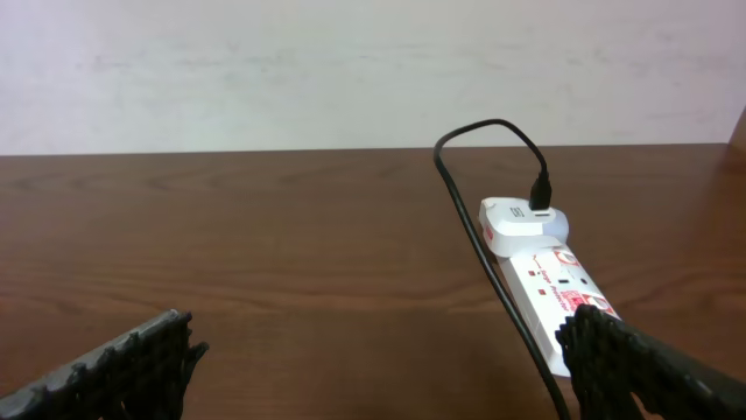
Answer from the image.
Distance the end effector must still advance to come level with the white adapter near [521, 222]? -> 230 mm
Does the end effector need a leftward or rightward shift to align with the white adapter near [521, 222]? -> right
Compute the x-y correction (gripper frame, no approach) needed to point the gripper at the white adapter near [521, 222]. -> 134 mm right, then 80 mm down
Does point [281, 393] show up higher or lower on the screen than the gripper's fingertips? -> lower
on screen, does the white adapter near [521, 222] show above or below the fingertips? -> above
